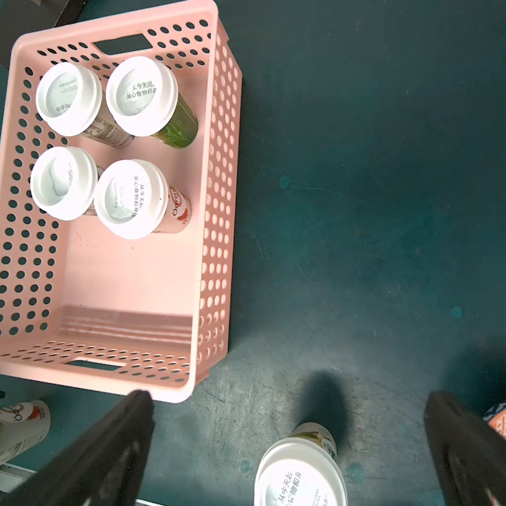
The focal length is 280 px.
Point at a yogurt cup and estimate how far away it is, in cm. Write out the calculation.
Position in the image: (299, 477)
Endpoints: (259, 464), (336, 464)
Apparent size = 336 - 259 = 77 px
True size ~ 5.9 cm
Depth = focal length * true size / apparent size = 280 * 5.9 / 77 = 21.5 cm
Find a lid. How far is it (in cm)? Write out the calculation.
Position in the image: (141, 87)
Endpoints: (126, 131), (155, 61)
Apparent size = sqrt((155 - 126)**2 + (131 - 61)**2) = 76 px
True size ~ 7.2 cm
Depth = focal length * true size / apparent size = 280 * 7.2 / 76 = 26.5 cm
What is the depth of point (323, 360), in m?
0.287
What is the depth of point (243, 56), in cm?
34.9
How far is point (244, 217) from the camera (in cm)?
32.5
